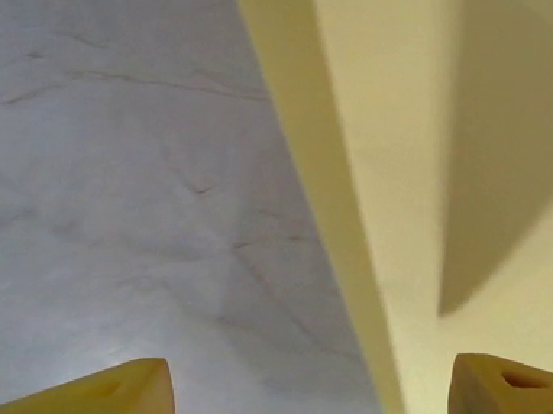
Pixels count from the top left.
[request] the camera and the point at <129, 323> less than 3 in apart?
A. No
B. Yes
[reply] A. No
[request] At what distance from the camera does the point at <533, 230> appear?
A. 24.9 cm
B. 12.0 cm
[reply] B. 12.0 cm
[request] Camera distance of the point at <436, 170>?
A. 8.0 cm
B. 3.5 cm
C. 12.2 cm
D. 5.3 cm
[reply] C. 12.2 cm
